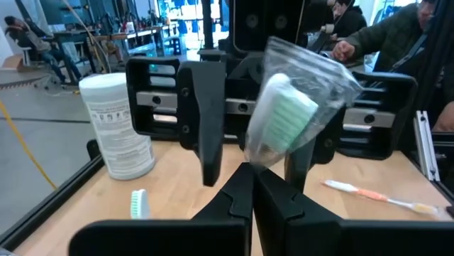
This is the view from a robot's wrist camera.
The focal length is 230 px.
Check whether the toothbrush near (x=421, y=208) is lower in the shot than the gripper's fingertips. Yes.
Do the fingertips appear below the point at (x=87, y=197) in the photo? No.
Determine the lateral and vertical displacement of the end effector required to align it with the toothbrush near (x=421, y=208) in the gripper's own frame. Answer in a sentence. Shift 32.1 centimeters right and 20.5 centimeters down.
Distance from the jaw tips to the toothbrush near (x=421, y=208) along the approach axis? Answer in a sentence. I'd say 22.7 centimeters.
